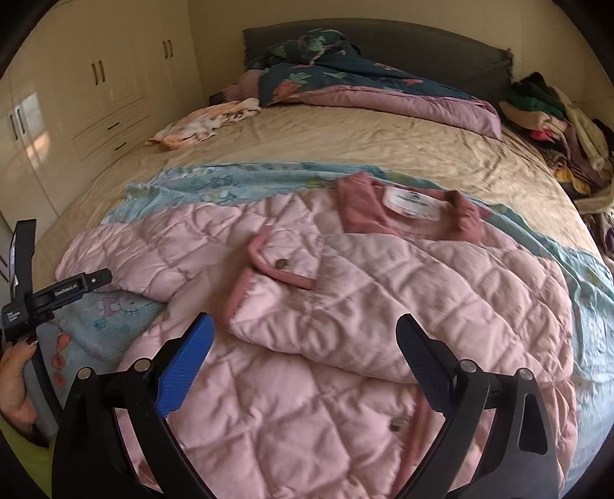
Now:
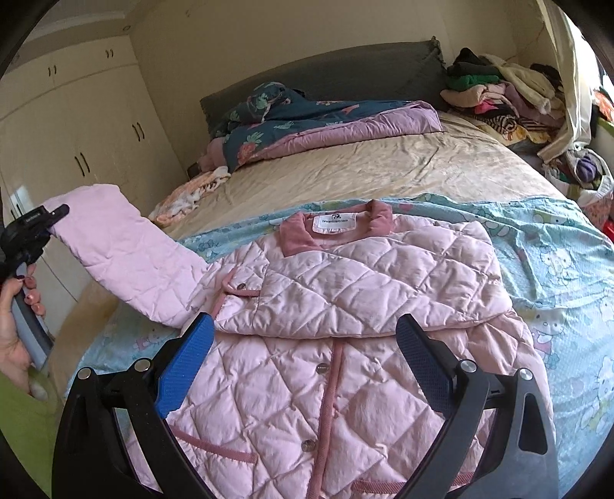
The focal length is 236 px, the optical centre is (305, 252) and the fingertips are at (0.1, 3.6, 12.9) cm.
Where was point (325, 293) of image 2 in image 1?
[420, 313]
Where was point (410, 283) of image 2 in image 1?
[511, 322]
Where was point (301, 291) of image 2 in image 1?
[387, 302]
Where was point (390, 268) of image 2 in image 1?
[493, 297]
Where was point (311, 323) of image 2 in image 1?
[400, 361]
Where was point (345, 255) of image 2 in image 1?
[442, 259]
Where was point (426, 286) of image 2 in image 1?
[523, 332]
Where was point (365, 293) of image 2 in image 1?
[473, 327]
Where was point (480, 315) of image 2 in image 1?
[557, 378]
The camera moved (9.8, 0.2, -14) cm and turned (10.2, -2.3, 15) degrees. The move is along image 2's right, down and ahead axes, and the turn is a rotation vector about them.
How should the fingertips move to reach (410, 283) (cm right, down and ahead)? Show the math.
In image 1: (511, 322)
Lens distortion: too large to triangulate
Depth by eye: about 28.7 cm
Right of the camera: about 13.8 cm
Down from the camera: about 4.1 cm
Offset = (right, down, depth) - fingertips = (13.8, 4.1, 28.7) - (0.1, 3.6, 12.9) = (13.7, 0.5, 15.8) cm
Between the fingers? no
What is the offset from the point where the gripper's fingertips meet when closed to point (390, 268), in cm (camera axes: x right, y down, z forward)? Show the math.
In image 1: (493, 297)
Lens distortion: too large to triangulate
Depth by eye: about 31.1 cm
Right of the camera: about 11.7 cm
Down from the camera: about 2.3 cm
Offset = (right, down, depth) - fingertips = (11.7, 2.3, 31.1) - (0.1, 3.6, 12.9) = (11.6, -1.3, 18.2) cm
Between the fingers? no
